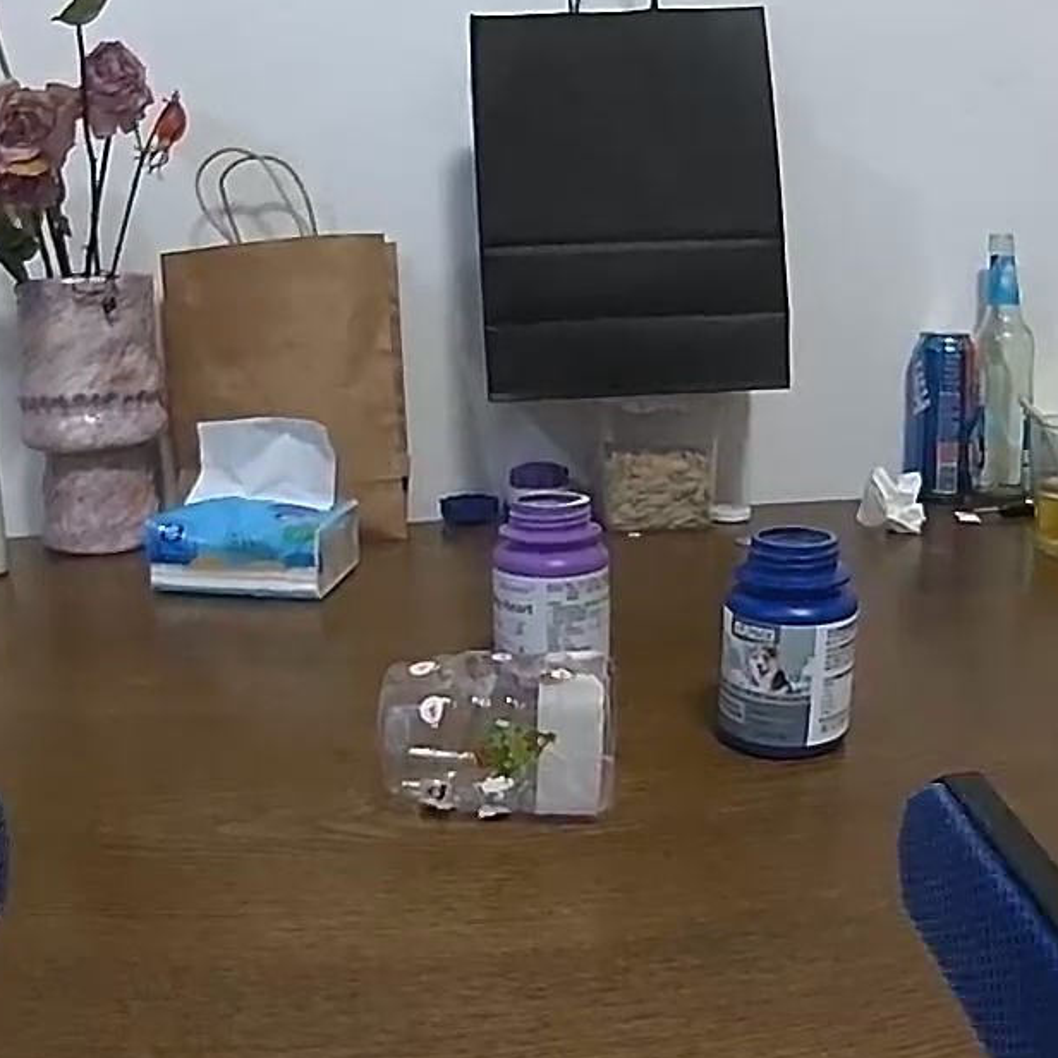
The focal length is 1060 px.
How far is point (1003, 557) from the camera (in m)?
0.760
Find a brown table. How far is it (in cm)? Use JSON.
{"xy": [284, 993], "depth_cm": 30.6}
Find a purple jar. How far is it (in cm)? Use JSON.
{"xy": [550, 574], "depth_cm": 53.8}
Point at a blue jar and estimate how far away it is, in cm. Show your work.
Pixel: (787, 644)
Endpoints: (780, 760), (796, 525)
Span in pixels = sqrt((796 - 780)^2 + (760 - 525)^2) = 236 px
Physical span ≈ 10.7 cm
Depth = focal length * physical span / span in pixels = 1060 * 10.7 / 236 = 48.1 cm
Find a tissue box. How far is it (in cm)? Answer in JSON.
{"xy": [256, 547], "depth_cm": 72.5}
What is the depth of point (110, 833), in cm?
40.8
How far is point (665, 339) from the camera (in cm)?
83.7
